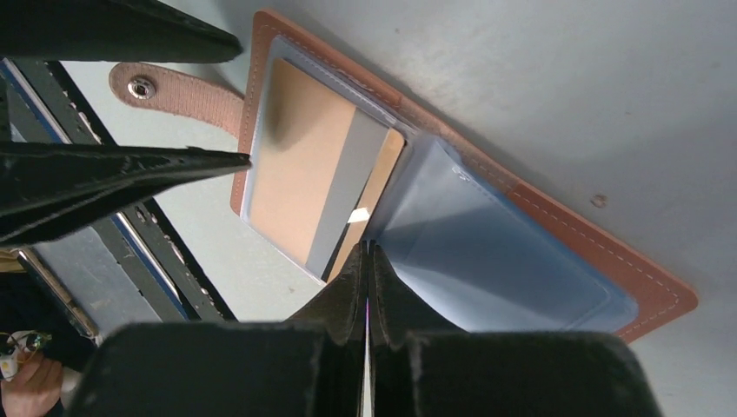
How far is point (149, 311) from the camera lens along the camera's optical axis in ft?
1.200

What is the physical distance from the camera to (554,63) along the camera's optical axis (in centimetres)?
9.2

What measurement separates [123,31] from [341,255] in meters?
0.108

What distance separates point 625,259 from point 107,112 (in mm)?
271

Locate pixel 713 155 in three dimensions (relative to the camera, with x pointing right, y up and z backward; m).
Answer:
(0.078, 0.012, -0.085)

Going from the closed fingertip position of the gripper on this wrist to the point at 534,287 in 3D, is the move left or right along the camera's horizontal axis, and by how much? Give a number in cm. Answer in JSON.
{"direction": "right", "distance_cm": 5.6}

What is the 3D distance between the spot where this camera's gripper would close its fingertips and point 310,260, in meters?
0.036

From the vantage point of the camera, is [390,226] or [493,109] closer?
[493,109]

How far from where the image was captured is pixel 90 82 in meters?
0.217

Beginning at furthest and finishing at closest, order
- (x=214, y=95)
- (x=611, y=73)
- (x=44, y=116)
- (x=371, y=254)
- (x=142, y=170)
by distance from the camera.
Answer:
(x=44, y=116) > (x=214, y=95) > (x=371, y=254) > (x=142, y=170) > (x=611, y=73)

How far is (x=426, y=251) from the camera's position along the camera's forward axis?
0.455 ft

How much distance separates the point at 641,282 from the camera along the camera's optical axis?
0.351 feet

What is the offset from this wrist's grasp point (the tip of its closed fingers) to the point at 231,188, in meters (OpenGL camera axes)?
(-0.069, 0.027, -0.039)

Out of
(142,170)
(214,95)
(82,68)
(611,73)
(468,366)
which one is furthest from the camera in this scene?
(82,68)

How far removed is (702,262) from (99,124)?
0.305m

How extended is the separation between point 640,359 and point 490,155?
8.3 cm

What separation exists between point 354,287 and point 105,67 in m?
0.199

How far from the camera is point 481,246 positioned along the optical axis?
5.00 inches

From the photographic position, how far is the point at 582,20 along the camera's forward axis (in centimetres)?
8.5

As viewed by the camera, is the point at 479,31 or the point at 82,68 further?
the point at 82,68

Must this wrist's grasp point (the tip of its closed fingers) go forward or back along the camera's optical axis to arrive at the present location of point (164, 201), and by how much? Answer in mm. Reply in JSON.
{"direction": "forward", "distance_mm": 92}

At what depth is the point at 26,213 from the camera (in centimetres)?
10.6

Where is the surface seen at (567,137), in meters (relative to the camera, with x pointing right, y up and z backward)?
(0.052, 0.019, -0.099)

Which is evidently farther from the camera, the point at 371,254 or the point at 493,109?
the point at 371,254

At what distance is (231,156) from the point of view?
13.1 centimetres

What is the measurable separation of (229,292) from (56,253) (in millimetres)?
343

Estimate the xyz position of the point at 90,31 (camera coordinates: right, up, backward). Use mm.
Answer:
(-84, 53, -111)
